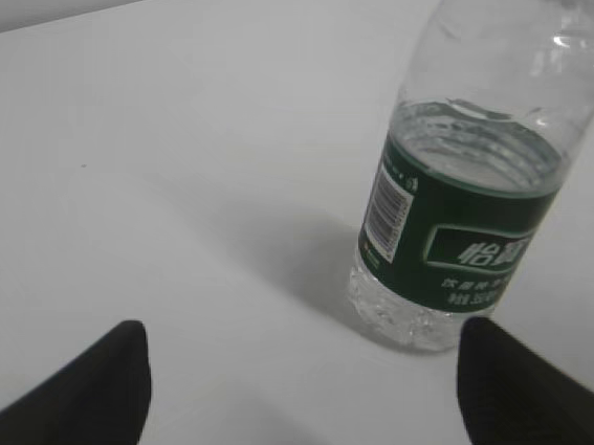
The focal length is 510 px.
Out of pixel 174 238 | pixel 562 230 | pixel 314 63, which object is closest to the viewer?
pixel 174 238

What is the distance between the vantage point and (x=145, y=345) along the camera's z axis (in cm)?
11.7

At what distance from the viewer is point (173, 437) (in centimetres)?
16.6

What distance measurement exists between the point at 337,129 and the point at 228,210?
0.117 meters

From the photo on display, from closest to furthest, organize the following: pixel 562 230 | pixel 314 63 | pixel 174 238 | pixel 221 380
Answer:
1. pixel 221 380
2. pixel 174 238
3. pixel 562 230
4. pixel 314 63

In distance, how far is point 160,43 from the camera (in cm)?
40.7

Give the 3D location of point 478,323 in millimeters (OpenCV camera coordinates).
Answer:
(39, 22, 113)

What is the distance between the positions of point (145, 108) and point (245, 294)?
0.168 meters

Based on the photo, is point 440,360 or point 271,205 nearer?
point 440,360

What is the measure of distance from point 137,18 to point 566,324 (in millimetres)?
399

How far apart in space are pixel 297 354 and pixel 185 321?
0.045 meters

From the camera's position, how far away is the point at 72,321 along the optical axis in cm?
19.4

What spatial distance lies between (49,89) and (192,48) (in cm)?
12.3

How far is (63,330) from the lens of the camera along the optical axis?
19.1 centimetres

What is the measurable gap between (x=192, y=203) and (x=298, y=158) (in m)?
0.080

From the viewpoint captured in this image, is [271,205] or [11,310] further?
[271,205]

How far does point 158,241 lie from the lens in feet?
0.767

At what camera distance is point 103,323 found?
0.645ft

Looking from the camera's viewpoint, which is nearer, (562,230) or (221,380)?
(221,380)

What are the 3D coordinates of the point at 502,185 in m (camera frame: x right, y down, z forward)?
(0.060, -0.011, 0.153)

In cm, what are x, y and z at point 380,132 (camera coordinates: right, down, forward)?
(5.7, -6.1, 34.6)

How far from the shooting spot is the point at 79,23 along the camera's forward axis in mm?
416

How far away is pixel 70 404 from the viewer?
0.085m
